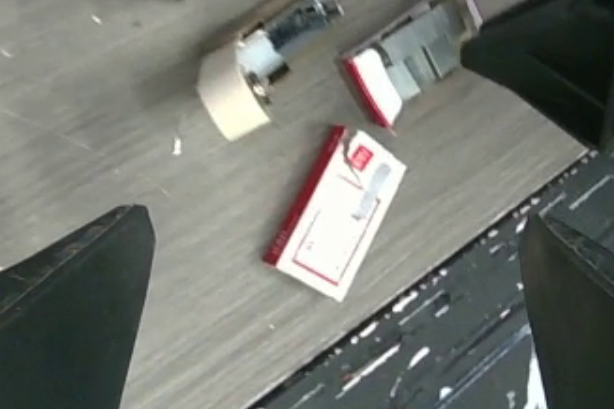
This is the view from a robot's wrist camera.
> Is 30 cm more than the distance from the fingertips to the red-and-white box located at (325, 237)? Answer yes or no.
Yes.
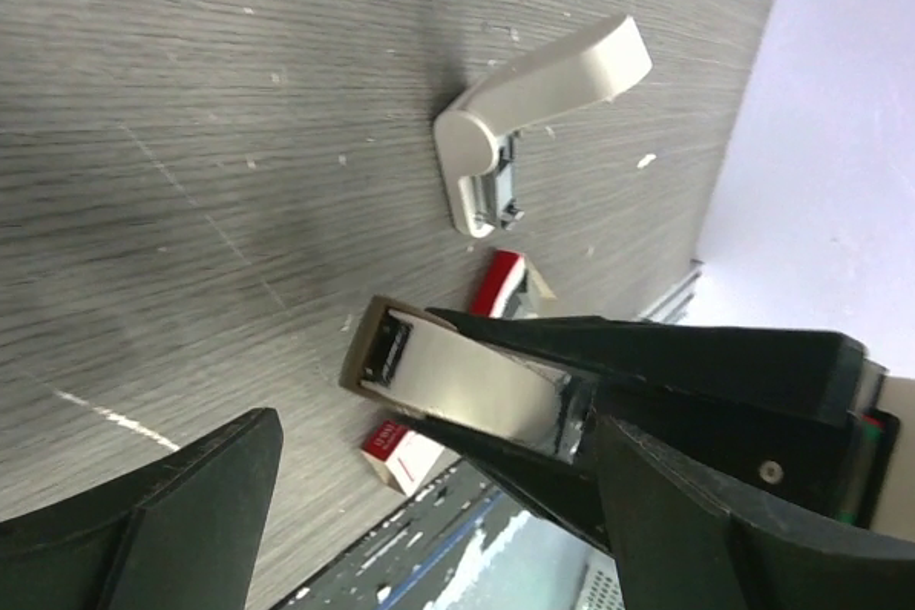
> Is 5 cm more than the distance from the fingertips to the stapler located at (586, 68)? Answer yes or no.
No.
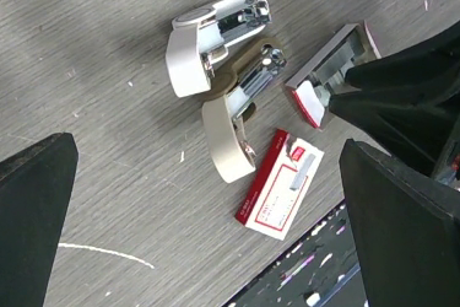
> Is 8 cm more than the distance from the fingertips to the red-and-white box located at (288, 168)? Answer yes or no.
No.
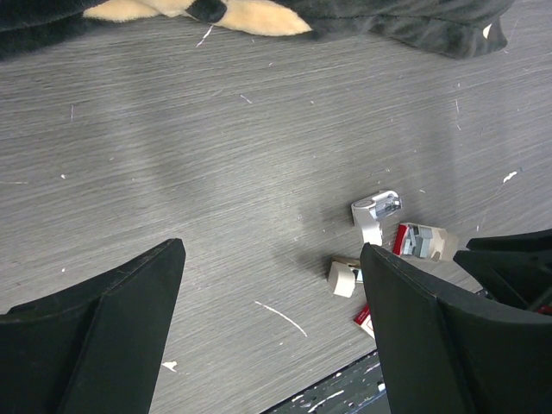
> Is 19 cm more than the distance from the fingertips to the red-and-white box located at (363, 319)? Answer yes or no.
No.
